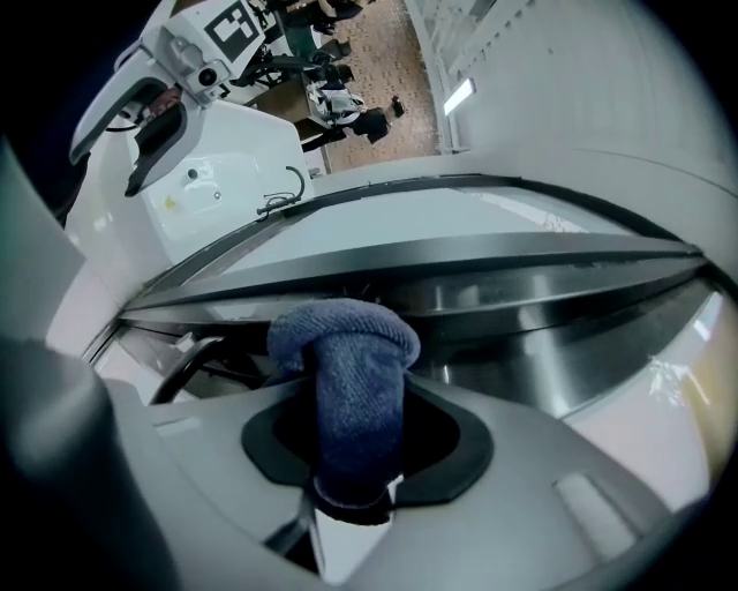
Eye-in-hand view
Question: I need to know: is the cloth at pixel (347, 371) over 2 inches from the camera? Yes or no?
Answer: yes

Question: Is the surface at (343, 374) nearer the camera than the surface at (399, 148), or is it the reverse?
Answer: the surface at (343, 374)

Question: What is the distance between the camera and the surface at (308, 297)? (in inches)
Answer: ~6.7 inches

